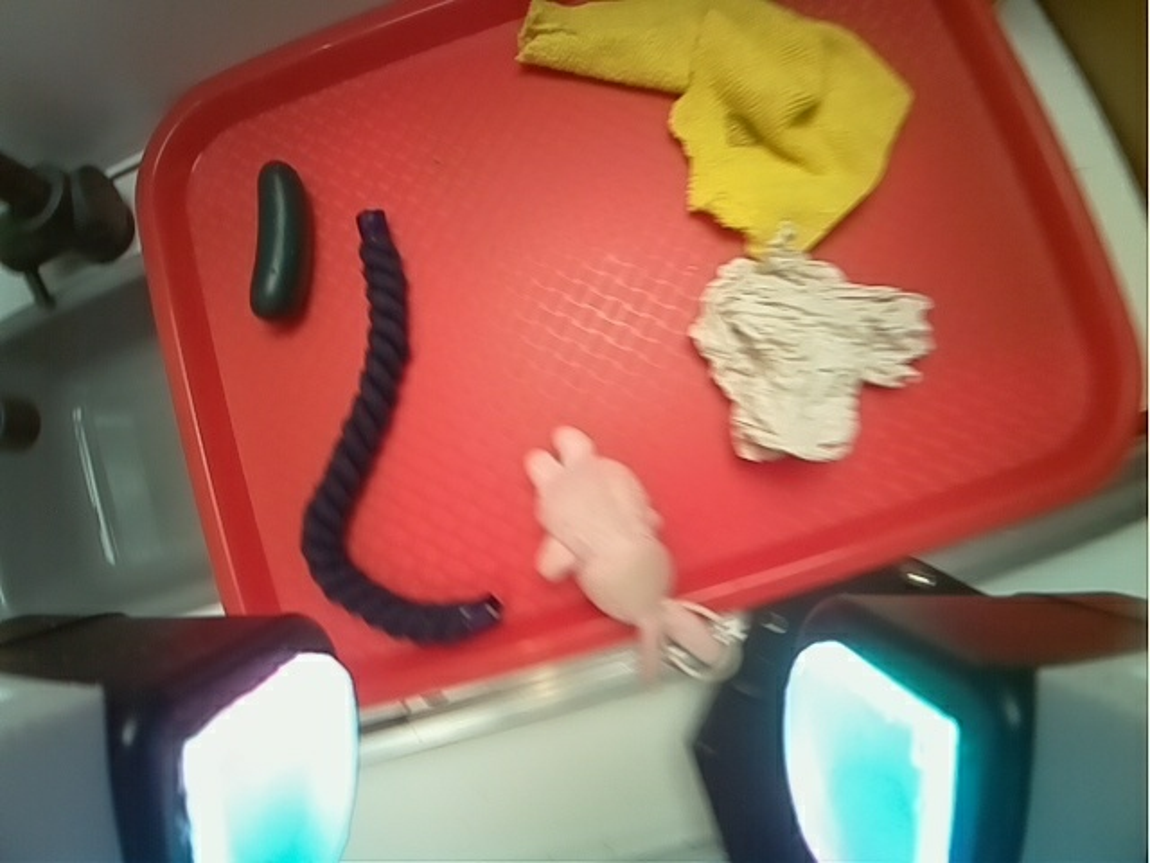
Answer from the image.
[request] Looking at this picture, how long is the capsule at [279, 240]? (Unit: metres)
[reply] 0.074 metres or so.
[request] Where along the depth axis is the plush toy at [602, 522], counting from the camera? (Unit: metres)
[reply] Estimated at 0.245 metres.
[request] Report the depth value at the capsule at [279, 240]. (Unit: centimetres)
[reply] About 27.0 centimetres.
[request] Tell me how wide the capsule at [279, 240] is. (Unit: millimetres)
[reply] 23 millimetres or so.
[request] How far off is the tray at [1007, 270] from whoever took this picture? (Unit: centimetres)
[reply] That's 25.5 centimetres.
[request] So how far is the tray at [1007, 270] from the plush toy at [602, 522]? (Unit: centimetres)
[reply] Somewhere around 21.8 centimetres.
